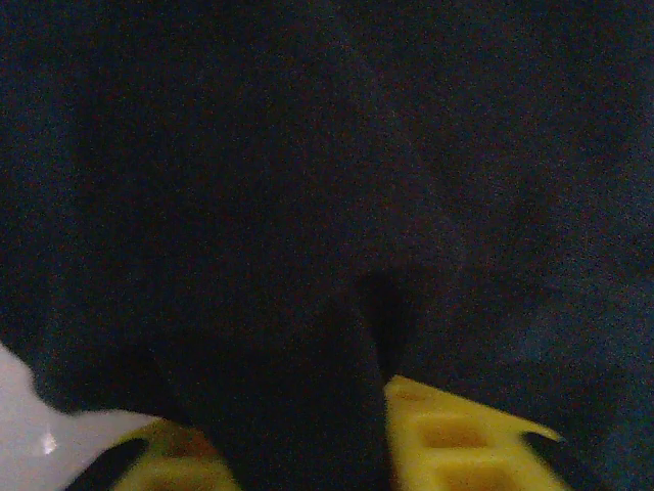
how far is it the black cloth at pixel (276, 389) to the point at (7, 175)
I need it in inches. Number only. 2
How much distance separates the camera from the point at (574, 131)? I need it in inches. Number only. 5
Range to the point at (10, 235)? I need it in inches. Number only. 3
